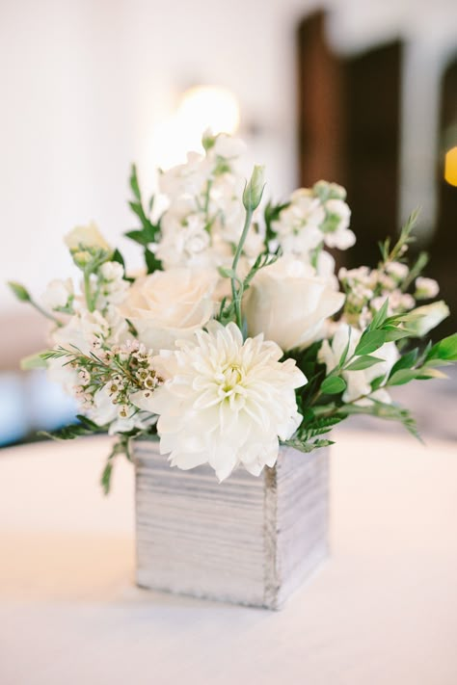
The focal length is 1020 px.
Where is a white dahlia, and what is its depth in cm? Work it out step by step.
Position in the image: (224, 402)
Endpoints: (158, 423), (303, 375)
Apparent span = √((303 − 158)² + (423 − 375)²) = 153 px
Real span ≈ 11.0 cm
Depth = focal length × real span / apparent span = 1020 × 11.0 / 153 = 73.3 cm
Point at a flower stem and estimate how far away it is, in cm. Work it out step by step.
Position in the image: (233, 268)
Endpoints: (239, 329), (246, 209)
Apparent span = √((246 − 239)² + (329 − 209)²) = 120 px
Real span ≈ 9.1 cm
Depth = focal length × real span / apparent span = 1020 × 9.1 / 120 = 77.3 cm
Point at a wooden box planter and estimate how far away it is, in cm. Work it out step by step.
Position in the image: (230, 527)
Endpoints: (136, 527), (327, 525)
Apparent span = √((327 − 136)² + (527 − 525)²) = 191 px
Real span ≈ 16.1 cm
Depth = focal length × real span / apparent span = 1020 × 16.1 / 191 = 86.0 cm
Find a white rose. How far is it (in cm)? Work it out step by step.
Position in the image: (290, 303)
Endpoints: (244, 310), (343, 295)
Apparent span = √((343 − 244)² + (310 − 295)²) = 100 px
Real span ≈ 7.9 cm
Depth = focal length × real span / apparent span = 1020 × 7.9 / 100 = 80.6 cm
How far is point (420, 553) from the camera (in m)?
0.953
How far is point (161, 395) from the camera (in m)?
0.761
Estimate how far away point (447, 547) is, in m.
0.966
